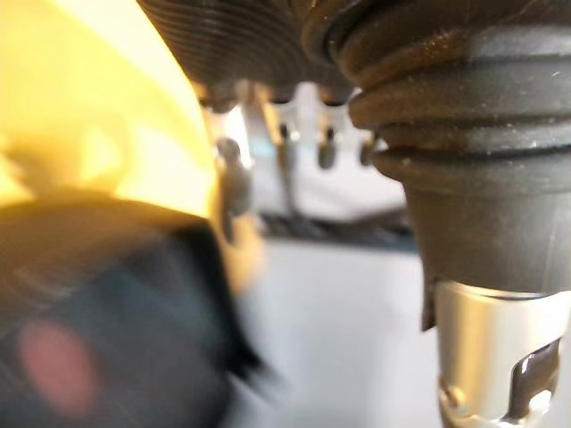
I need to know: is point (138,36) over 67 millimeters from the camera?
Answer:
yes
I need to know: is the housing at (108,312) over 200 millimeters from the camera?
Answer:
no
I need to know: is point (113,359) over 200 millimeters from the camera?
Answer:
no
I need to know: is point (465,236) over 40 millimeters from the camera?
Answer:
yes
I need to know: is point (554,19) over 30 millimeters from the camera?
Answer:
yes
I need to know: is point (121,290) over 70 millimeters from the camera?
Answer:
yes
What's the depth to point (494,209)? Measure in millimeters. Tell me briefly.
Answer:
From the lens, point (494,209) is about 55 millimeters away.
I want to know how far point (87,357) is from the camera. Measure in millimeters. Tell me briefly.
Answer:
Looking through the camera, point (87,357) is about 127 millimeters away.
